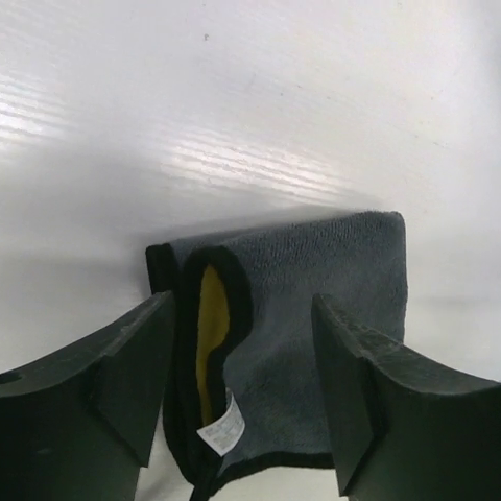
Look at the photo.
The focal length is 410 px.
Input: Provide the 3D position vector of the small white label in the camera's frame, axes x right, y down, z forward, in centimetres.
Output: (-1.7, 8.1, 18.4)
